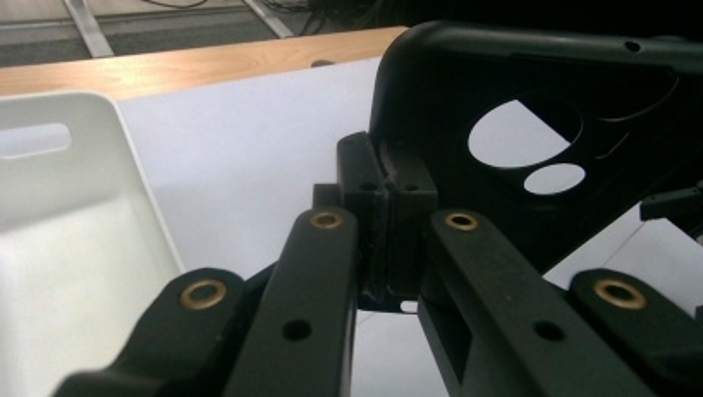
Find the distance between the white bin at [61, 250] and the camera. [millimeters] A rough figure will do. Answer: Approximately 253 mm
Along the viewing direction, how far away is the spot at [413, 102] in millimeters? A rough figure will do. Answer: Approximately 109 mm
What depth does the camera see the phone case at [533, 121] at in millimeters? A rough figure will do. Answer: Approximately 567 mm
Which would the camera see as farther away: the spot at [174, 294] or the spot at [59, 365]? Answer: The spot at [59, 365]
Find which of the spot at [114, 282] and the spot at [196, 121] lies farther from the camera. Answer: The spot at [196, 121]
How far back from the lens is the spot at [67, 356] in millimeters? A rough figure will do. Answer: Approximately 217 mm
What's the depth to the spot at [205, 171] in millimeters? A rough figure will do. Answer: Approximately 333 mm
